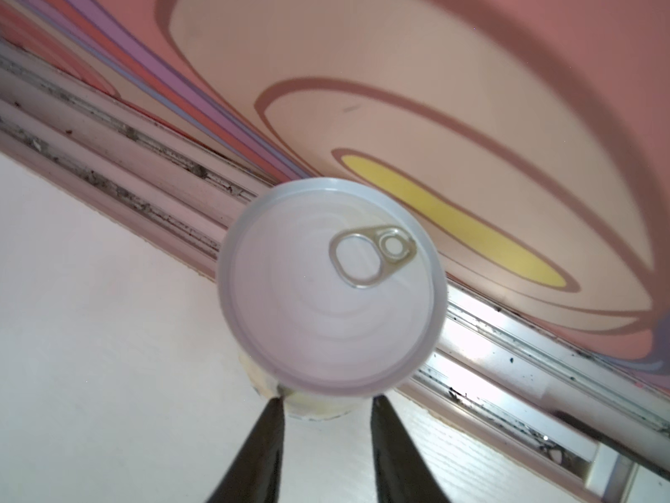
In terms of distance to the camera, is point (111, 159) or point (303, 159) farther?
point (111, 159)

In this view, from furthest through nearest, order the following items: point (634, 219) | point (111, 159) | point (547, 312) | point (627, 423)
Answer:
1. point (111, 159)
2. point (627, 423)
3. point (547, 312)
4. point (634, 219)

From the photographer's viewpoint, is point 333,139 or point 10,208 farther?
point 10,208

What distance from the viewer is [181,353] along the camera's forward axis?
0.142 meters

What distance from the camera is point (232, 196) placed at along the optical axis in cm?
20.0

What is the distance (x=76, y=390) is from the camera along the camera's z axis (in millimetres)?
143

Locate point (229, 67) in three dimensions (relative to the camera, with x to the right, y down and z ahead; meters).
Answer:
(-0.030, -0.049, 0.079)

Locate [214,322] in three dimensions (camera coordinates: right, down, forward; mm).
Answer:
(-62, 34, 143)

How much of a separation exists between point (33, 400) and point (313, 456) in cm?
15.0

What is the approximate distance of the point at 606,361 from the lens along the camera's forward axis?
16.9 cm

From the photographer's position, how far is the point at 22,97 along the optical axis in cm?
22.0

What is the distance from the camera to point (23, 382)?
0.476 ft

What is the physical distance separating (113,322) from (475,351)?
205 mm

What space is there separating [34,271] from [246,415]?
141mm

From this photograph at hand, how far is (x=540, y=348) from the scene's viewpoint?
173mm

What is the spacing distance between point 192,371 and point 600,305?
171 millimetres

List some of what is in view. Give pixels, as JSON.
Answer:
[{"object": "can", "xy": [329, 287]}]

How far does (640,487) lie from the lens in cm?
13.5
